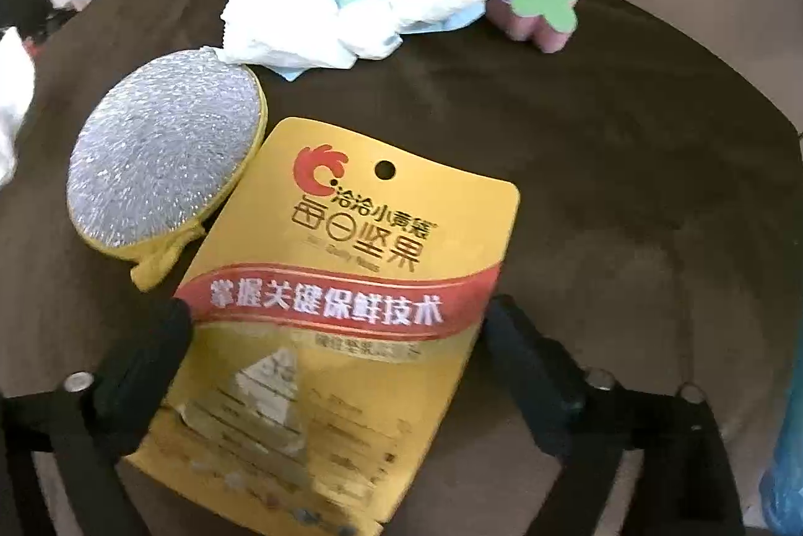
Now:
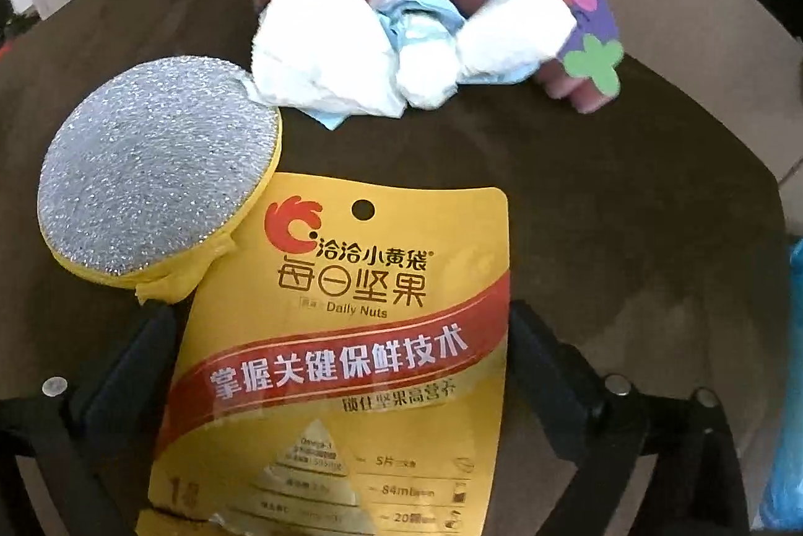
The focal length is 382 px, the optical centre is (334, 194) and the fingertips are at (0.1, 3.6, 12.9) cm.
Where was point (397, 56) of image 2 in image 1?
[339, 15]
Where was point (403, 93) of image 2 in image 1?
[350, 47]
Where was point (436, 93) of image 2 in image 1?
[378, 45]
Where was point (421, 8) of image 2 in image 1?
out of view
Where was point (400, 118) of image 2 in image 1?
[350, 69]
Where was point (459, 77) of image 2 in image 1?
[398, 28]
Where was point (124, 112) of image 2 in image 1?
[138, 105]
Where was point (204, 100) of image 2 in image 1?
[200, 98]
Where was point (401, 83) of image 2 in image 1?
[344, 39]
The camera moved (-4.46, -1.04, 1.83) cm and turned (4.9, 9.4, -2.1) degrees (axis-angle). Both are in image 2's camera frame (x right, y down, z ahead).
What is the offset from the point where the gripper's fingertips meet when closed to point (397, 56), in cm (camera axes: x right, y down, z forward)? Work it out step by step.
In image 1: (339, 15)
Lens distortion: small
Corrected for the turn = (339, 15) rotated by (-4.9, -9.4, 2.1) degrees = (283, 51)
Disparity in x = 283 - 397 = -114 px
Pixels from centre = 283 - 334 = -51 px
Depth = (focal length * move right - pixels from centre * move ahead) / disparity = (382 * (-4.46) - (-51) * 1.83) / (-114) = (-1703.72 - (-93.33)) / (-114) = -1610.39 / (-114) = 14.1 cm
Right of the camera ≈ 2.4 cm
Down from the camera ≈ -5.4 cm
Offset = (right, down, depth) - fingertips = (2.4, -5.4, 14.1) - (0.1, 3.6, 12.9) = (2.3, -9.0, 1.2) cm
Would the fingertips close on that exact spot? no
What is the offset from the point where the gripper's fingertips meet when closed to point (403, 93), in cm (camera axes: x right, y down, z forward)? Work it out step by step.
In image 1: (350, 47)
Lens distortion: small
Corrected for the turn = (350, 47) rotated by (-4.9, -9.4, 2.1) degrees = (292, 82)
Disparity in x = 292 - 403 = -111 px
Pixels from centre = 292 - 334 = -42 px
Depth = (focal length * move right - pixels from centre * move ahead) / disparity = (382 * (-4.46) - (-42) * 1.83) / (-111) = (-1703.72 - (-76.86)) / (-111) = -1626.86 / (-111) = 14.7 cm
Right of the camera ≈ 2.7 cm
Down from the camera ≈ -4.0 cm
Offset = (right, down, depth) - fingertips = (2.7, -4.0, 14.7) - (0.1, 3.6, 12.9) = (2.6, -7.6, 1.8) cm
Would the fingertips close on that exact spot? no
